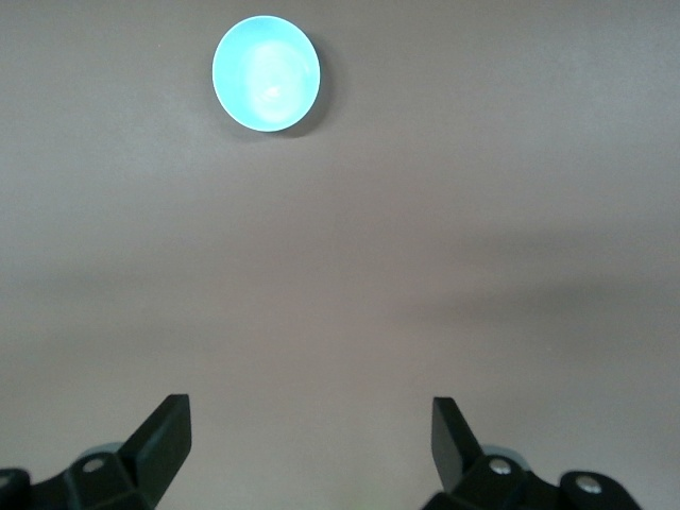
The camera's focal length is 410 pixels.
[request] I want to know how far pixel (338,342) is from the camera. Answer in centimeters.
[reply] 56.1 cm
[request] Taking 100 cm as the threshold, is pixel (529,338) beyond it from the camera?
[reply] nope
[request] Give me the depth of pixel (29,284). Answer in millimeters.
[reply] 563 mm
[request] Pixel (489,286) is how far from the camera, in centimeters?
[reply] 53.4 cm
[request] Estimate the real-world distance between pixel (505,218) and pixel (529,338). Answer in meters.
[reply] 0.167 m
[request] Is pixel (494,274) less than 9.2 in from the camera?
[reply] nope
